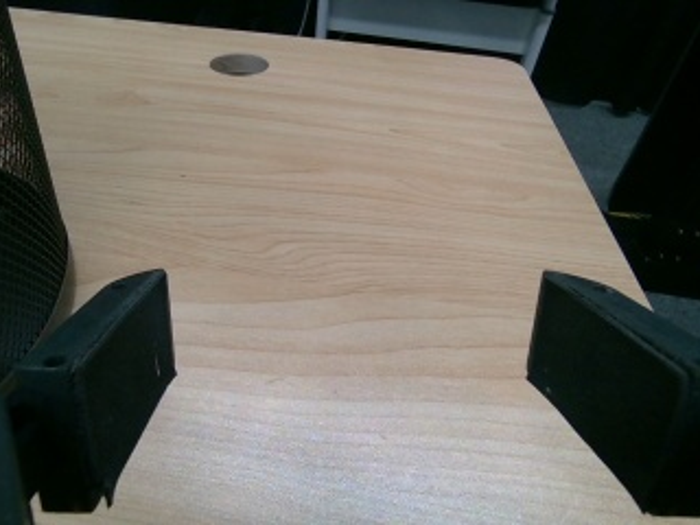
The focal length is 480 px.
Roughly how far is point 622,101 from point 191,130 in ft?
6.892

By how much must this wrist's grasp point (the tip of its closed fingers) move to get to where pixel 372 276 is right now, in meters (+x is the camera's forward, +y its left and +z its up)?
(0.110, -0.011, 0.000)

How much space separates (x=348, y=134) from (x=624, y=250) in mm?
1176

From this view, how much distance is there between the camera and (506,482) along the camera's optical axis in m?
0.159

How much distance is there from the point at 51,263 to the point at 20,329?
0.093 ft

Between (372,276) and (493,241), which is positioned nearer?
(372,276)

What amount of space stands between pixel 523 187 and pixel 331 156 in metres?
0.118

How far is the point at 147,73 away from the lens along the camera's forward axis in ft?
1.189

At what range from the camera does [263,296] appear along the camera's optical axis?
0.205 metres

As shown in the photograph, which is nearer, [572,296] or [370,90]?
[572,296]

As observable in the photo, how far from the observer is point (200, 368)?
175 mm

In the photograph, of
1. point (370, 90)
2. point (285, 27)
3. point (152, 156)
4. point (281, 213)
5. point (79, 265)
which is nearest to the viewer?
point (79, 265)

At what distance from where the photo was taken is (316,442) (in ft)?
0.526

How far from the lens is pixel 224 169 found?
0.274 m

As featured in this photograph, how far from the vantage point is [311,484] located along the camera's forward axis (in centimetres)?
15.0

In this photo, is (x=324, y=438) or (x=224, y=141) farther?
(x=224, y=141)

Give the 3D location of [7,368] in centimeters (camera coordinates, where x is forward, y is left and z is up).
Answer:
(14.6, 11.2, -3.5)

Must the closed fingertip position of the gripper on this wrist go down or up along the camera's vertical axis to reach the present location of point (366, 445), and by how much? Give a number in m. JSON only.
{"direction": "down", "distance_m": 0.055}

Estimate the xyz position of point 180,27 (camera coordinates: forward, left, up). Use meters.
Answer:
(0.447, 0.165, 0.228)

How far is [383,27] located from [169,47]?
1430mm

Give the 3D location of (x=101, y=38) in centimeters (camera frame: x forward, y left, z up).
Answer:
(41.0, 22.5, 20.3)

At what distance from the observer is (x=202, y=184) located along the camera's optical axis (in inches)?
10.26

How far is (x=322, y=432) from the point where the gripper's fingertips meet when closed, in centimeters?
7.3

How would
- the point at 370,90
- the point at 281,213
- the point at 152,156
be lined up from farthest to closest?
the point at 370,90 > the point at 152,156 > the point at 281,213

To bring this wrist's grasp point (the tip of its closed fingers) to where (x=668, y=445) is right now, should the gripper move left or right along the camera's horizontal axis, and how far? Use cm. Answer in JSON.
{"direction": "right", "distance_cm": 4.3}

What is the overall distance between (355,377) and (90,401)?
128 mm

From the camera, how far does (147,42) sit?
16.20 inches
